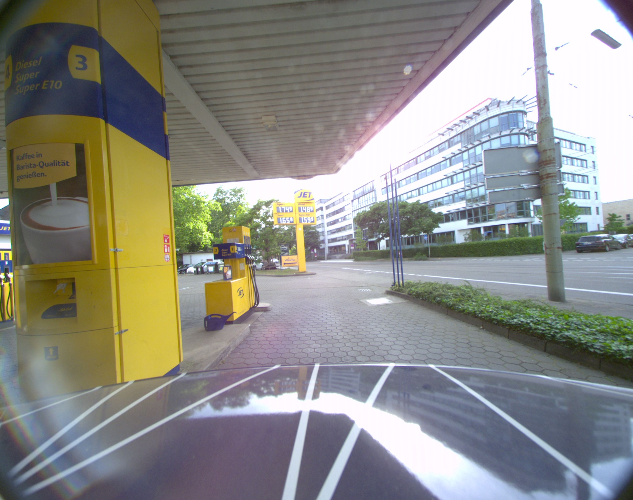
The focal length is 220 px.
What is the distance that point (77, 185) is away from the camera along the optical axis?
1.81 m

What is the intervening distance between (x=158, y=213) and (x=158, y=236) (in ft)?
0.87

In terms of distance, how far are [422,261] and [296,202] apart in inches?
678

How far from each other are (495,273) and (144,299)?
16654mm

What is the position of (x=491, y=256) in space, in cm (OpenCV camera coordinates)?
(1988, 43, 2540)

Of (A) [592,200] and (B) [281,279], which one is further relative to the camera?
(A) [592,200]

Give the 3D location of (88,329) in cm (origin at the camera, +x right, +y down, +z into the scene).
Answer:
(-184, 61, 178)

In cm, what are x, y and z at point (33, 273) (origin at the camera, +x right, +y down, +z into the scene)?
(-224, 17, 175)

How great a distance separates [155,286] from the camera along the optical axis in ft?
8.15

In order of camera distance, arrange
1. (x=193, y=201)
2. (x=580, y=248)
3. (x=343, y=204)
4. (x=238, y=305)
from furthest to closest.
(x=343, y=204), (x=193, y=201), (x=580, y=248), (x=238, y=305)

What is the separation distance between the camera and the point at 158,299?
251 cm

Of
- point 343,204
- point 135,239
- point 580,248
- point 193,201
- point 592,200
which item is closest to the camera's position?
point 135,239

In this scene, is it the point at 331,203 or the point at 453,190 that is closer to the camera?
the point at 453,190

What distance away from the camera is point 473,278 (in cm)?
1209

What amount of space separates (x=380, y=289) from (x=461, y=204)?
34.1m

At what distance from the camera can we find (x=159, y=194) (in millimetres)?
2668

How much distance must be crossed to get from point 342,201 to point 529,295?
66.4m

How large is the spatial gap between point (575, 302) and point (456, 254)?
2469 cm

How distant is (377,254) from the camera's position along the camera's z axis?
4415cm

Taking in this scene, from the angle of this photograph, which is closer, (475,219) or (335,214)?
(475,219)

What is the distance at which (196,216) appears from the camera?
36918mm

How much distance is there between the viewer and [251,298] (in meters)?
5.97

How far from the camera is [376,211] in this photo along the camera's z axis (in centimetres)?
3355
